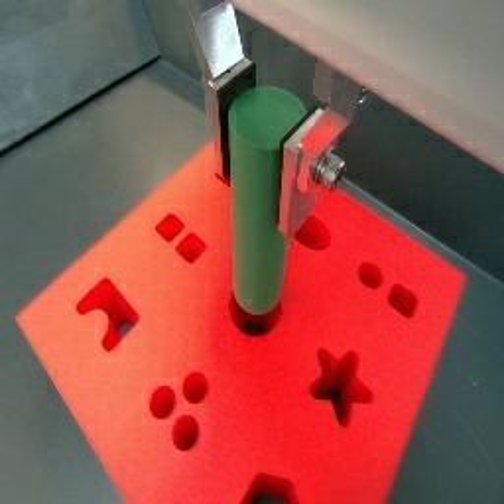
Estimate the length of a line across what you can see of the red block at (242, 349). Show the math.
True size ≈ 24.9 cm
Opposite edges: (53, 283), (417, 411)
Size in the image = √((417 − 53)² + (411 − 283)²) = 386 px
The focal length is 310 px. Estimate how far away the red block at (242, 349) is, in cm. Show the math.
Distance = focal length × true size / size in the image = 310 × 24.9 / 386 = 20.0 cm
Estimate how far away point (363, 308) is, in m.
0.21
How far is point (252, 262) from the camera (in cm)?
15.6
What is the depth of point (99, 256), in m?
0.23
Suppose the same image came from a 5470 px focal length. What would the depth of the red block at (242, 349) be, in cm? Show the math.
Distance = focal length × true size / size in the image = 5470 × 24.9 / 386 = 352.9 cm
